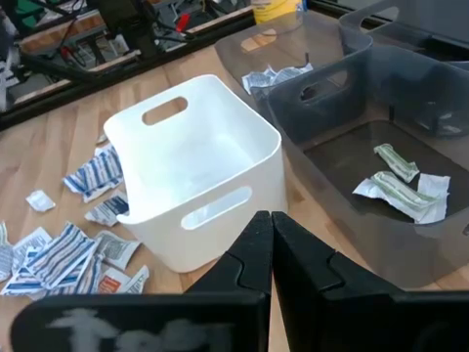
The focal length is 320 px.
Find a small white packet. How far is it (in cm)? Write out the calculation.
Pixel: (116, 248)
Opposite edges: (107, 262), (118, 237)
Span in pixels = sqrt((118 - 107)^2 + (262 - 237)^2) = 27 px
Actual span ≈ 2.7 cm
Depth = focal length * actual span / span in pixels = 320 * 2.7 / 27 = 32.0 cm
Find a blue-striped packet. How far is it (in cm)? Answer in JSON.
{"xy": [60, 255], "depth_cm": 31.6}
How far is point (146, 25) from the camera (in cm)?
64.7
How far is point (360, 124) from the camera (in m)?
0.351
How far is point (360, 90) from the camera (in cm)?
33.0
